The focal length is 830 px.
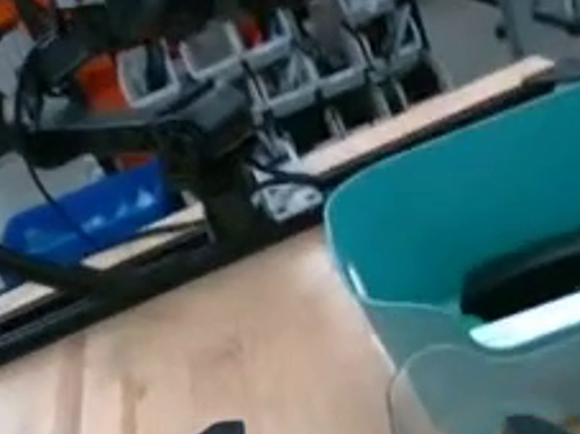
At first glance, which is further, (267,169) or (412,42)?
(412,42)

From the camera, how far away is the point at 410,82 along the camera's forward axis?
250.1 centimetres

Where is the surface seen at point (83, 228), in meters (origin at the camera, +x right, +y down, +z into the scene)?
(-0.642, 0.041, 2.575)

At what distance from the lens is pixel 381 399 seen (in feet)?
1.753

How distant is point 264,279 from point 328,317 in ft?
0.369

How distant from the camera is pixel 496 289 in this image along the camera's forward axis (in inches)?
20.91

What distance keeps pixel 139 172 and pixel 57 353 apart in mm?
1828

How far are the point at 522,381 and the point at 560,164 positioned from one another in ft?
0.644

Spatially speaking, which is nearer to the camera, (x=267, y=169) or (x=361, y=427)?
(x=361, y=427)

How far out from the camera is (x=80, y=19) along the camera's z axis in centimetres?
59.0

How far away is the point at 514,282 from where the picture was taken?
52.6cm

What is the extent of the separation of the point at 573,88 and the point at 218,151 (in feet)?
1.054

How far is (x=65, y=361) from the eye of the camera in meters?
0.748

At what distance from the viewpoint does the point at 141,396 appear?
646 mm

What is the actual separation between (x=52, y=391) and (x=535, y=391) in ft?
1.456

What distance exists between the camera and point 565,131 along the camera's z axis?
0.556 metres

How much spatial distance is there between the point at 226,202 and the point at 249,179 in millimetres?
32

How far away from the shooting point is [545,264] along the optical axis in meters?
0.518

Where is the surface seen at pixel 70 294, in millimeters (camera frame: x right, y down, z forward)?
(-215, 78, 805)

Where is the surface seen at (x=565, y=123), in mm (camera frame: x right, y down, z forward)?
(183, -60, 555)

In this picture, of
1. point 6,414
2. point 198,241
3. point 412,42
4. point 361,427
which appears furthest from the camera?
point 412,42

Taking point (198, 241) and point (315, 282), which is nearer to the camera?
point (315, 282)

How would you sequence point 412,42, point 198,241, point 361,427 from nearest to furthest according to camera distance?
point 361,427, point 198,241, point 412,42
